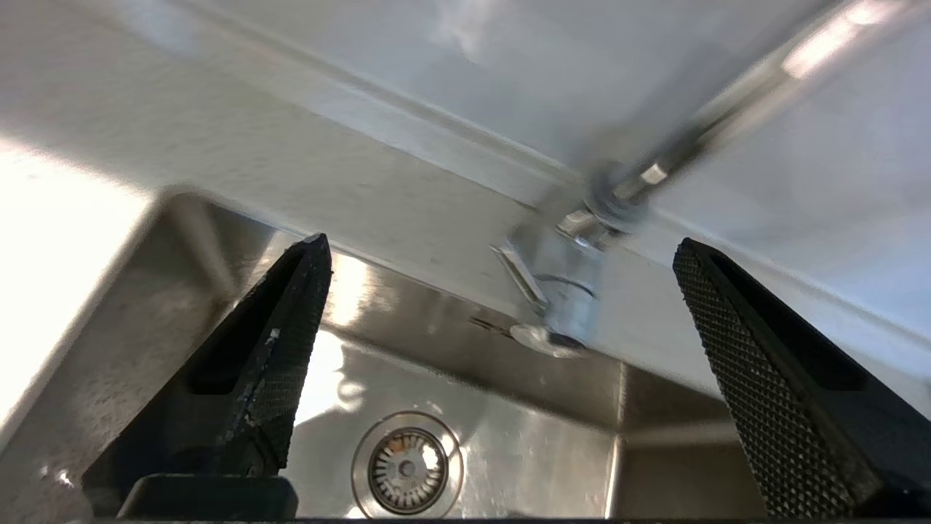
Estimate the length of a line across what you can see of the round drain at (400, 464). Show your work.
Actual size ≈ 11.5 cm
Edges: (353, 464), (461, 464)
Apparent size = 461 - 353 = 108 px
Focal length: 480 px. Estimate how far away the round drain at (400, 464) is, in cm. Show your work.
Depth = focal length · actual size / apparent size = 480 · 11.5 / 108 = 51.1 cm
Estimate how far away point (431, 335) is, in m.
0.434
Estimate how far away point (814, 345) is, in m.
0.086
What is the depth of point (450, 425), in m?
0.522
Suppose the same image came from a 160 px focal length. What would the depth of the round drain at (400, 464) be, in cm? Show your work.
Depth = focal length · actual size / apparent size = 160 · 11.5 / 108 = 17.0 cm
